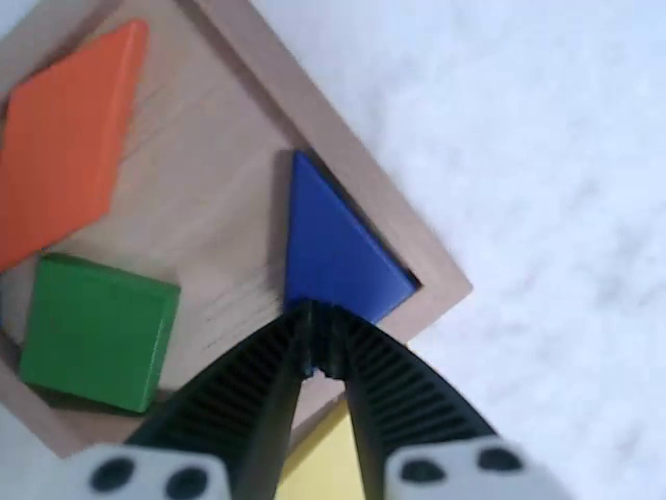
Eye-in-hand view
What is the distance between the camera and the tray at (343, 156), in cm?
Approx. 12 cm
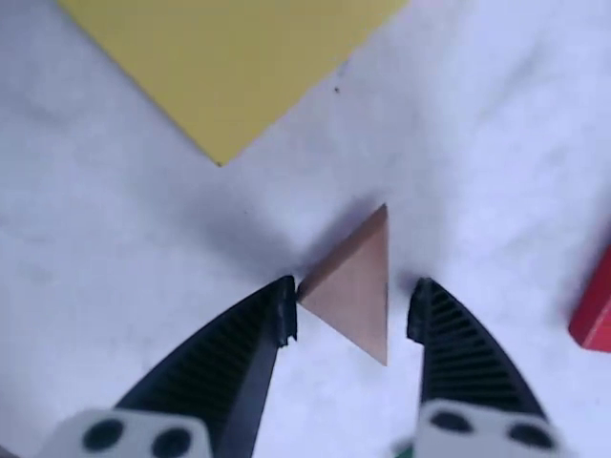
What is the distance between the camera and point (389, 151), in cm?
Approx. 10 cm
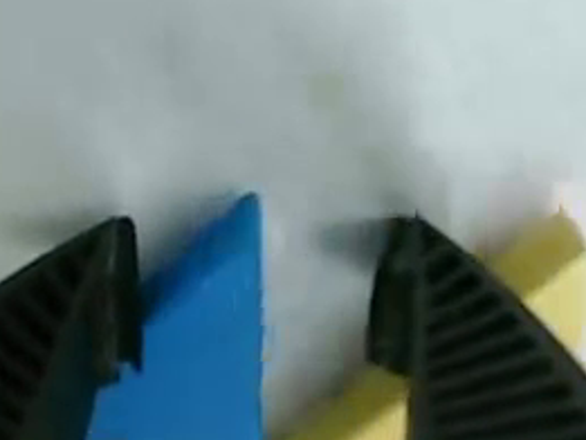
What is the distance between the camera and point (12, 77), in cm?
Approx. 12 cm
